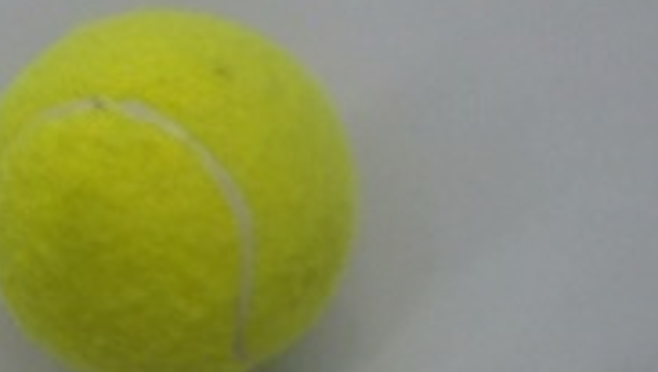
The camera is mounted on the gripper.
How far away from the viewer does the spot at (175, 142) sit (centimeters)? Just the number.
10.9
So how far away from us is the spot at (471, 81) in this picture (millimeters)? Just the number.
198
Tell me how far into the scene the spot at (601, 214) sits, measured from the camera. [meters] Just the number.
0.188
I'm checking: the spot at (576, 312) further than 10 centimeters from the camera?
yep
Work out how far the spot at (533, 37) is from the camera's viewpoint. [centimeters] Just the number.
20.7
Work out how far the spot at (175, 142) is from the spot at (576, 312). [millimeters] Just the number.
106
